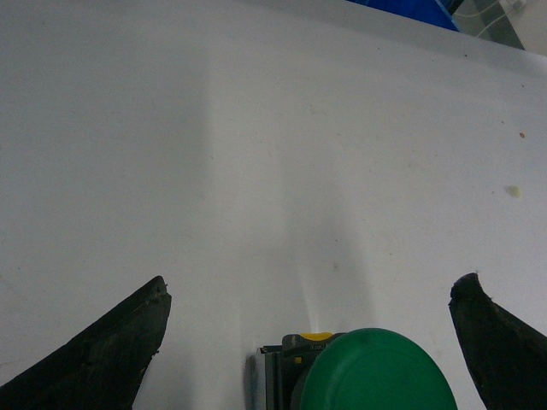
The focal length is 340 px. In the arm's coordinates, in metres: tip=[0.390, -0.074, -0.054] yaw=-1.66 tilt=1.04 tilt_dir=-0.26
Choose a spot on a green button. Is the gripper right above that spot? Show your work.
Green button: at (367, 376)
Where the gripper would land: (270, 316)
Gap right in the image ~ 0.003 m
Gap up in the image ~ -0.025 m
Image right, in the arm's axes = (cos(yaw), sin(yaw)) = (cos(-1.66), sin(-1.66)) = (-0.089, -0.996)
Image up, in the arm's axes = (-sin(yaw), cos(yaw)) = (0.996, -0.089)
Move = gap right * image right + gap up * image up = 0.003 * (-0.089, -0.996) + (-0.025) * (0.996, -0.089) = (-0.025, -0.001) m
New position = tip + move = (0.390, -0.074) + (-0.025, -0.001) = (0.365, -0.075) m
Length of the move = sqrt((-0.025)**2 + (-0.001)**2) = 0.025 m
Lined up (within 0.02 m)? 0.025 >= 0.02, so no
